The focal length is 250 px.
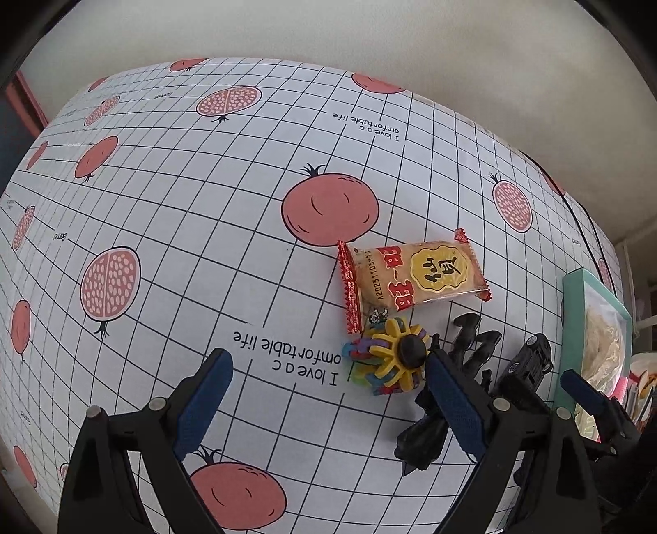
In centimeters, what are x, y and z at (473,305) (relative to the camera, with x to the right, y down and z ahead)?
(11.1, 1.7, 16.9)

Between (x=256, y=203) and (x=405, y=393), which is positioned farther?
(x=256, y=203)

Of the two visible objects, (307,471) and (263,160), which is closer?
(307,471)

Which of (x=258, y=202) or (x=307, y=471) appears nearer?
(x=307, y=471)

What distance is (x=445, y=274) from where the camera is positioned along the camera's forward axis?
5.61 inches

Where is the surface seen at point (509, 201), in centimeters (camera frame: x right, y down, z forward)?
(19.4, -8.7, 20.7)

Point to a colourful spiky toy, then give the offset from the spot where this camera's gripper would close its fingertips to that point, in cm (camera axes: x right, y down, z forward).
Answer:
(390, 357), offset (3.1, 0.1, -1.5)

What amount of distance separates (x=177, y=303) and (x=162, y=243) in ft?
0.160

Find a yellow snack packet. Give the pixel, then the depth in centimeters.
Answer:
(415,275), 14.0 centimeters

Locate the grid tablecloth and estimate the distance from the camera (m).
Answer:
(205, 214), 0.165 m

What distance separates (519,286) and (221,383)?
23.7 cm

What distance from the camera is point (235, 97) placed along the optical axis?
0.206 m

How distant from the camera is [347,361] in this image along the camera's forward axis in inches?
5.84

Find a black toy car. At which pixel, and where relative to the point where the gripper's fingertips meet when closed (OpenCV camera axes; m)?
(530,362), offset (0.151, 0.024, 0.004)

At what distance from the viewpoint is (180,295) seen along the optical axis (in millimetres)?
147

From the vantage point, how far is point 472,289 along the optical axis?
147mm

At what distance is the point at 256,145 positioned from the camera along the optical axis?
0.187 meters

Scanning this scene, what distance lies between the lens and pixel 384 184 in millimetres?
188

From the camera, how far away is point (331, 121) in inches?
8.02

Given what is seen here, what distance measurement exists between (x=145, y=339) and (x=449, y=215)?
9.84 inches

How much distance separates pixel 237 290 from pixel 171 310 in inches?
1.94

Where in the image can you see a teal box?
(575, 312)
